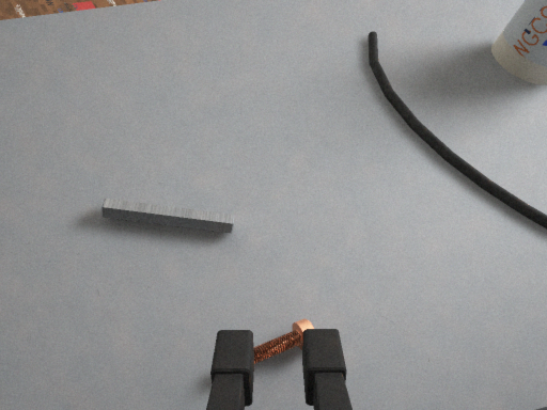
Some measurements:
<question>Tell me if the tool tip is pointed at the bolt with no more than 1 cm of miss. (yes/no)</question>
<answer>no</answer>
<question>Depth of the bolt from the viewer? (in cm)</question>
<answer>15.4</answer>
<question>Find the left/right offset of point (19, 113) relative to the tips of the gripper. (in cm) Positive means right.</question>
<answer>-12.6</answer>
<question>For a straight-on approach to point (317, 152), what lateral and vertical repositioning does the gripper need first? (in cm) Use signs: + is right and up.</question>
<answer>2.4, 1.9</answer>
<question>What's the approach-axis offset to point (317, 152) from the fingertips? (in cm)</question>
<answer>12.5</answer>
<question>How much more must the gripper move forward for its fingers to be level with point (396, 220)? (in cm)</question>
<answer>9.3</answer>
